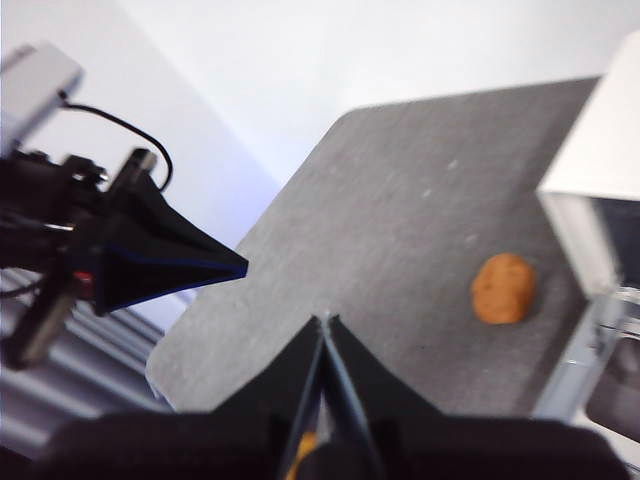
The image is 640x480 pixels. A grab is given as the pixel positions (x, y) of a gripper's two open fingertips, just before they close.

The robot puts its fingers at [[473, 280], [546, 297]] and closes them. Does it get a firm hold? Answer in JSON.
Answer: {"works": true}

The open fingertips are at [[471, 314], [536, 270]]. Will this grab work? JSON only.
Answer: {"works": true}

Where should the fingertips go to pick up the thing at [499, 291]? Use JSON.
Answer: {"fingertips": [[471, 312], [541, 275]]}

